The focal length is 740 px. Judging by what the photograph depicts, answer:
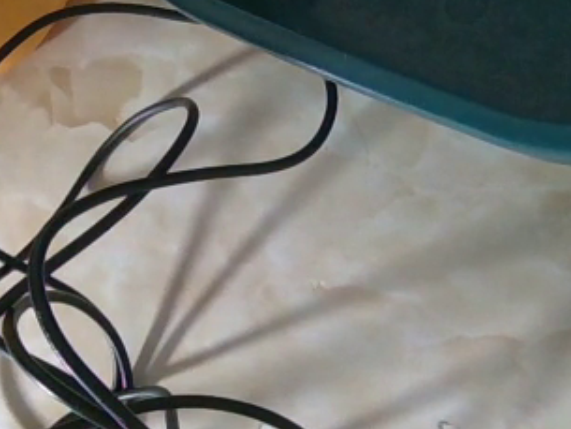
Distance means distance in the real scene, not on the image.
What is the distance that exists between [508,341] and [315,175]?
70 millimetres

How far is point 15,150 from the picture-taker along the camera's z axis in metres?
0.259

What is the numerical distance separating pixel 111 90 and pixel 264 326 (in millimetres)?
97

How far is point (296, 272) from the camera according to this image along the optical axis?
0.702 ft

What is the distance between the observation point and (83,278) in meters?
0.240

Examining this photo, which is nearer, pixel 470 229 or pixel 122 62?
pixel 470 229

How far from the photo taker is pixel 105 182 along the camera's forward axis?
0.796ft

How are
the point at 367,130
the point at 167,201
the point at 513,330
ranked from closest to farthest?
the point at 513,330 → the point at 367,130 → the point at 167,201

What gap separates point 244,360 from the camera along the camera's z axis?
215 mm

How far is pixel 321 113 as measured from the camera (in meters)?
0.219

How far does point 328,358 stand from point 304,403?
1.5 cm

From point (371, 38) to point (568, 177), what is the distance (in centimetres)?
6.6

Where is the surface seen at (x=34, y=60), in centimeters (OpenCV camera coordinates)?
(-9.0, -5.5, 26.2)

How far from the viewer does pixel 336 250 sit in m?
0.211

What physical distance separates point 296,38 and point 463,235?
0.257 ft

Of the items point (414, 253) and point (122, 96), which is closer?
point (414, 253)

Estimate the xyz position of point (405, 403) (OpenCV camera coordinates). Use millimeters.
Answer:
(32, 51, 197)

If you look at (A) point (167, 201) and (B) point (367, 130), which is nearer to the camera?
(B) point (367, 130)

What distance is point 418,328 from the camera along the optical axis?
19.9cm

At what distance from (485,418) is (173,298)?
0.097 metres

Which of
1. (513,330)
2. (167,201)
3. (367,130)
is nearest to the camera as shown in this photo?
(513,330)

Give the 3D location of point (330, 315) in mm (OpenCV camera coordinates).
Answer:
(12, 29, 208)

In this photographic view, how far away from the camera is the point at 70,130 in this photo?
25.1 cm
